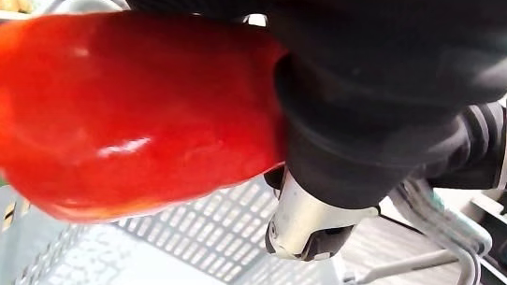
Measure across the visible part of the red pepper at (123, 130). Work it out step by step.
Physical size: about 5.5 cm
Edge pixels: (123, 11), (123, 216)
Size in the image = 216 - 11 = 205 px
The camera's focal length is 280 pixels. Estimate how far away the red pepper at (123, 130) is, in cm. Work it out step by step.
Depth = focal length * physical size / size in the image = 280 * 5.5 / 205 = 7.5 cm
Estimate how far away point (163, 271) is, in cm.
37.4
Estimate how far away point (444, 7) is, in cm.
4.0
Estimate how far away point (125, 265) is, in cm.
35.2
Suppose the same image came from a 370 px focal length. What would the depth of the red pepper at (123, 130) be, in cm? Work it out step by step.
Depth = focal length * physical size / size in the image = 370 * 5.5 / 205 = 9.9 cm
